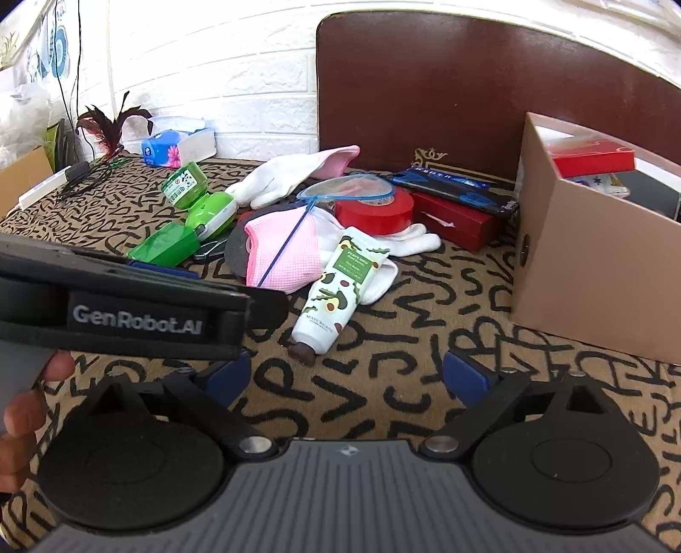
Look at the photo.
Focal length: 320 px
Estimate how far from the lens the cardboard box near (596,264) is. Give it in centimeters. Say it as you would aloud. Sixteen centimetres.
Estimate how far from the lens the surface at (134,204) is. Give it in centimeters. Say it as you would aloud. Forty centimetres.
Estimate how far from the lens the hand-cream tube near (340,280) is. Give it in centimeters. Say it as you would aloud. Twenty-two centimetres.
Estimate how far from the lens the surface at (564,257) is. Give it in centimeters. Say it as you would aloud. Seventeen centimetres.
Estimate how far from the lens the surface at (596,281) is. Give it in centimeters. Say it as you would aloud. Sixteen centimetres.
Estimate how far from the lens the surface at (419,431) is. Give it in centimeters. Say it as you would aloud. Fifteen centimetres.
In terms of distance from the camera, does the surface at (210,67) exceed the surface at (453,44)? Yes.
